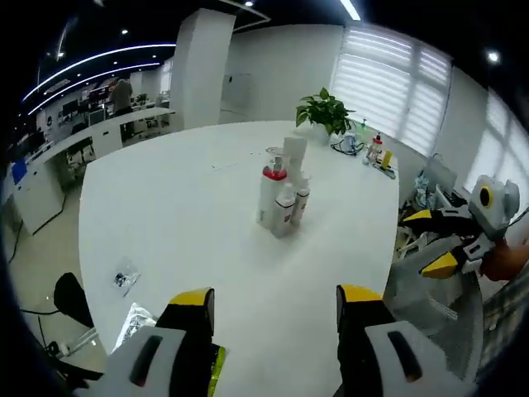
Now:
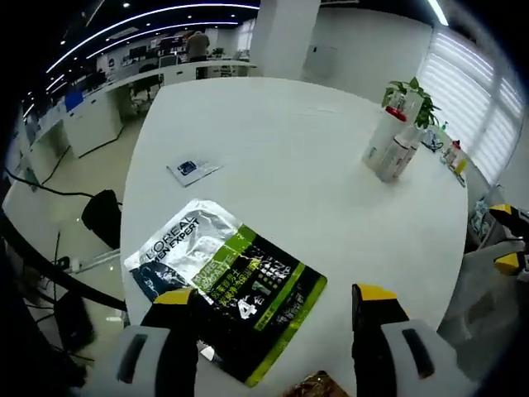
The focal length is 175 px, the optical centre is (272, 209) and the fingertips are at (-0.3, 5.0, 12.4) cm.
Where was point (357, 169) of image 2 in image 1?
[255, 232]
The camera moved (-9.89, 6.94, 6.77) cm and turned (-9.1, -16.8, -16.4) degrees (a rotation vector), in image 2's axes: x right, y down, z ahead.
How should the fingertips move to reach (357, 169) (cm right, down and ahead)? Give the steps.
Match in image 1: (255, 232)
Lens distortion: too large to triangulate
Estimated depth ≈ 28.1 cm
Right of the camera ≈ 15.1 cm
Down from the camera ≈ -7.3 cm
Offset = (right, down, depth) - fingertips = (15.1, -7.3, 28.1) - (-0.3, 5.0, 12.4) = (15.4, -12.3, 15.7) cm
Would closing now pinch that exact spot? no
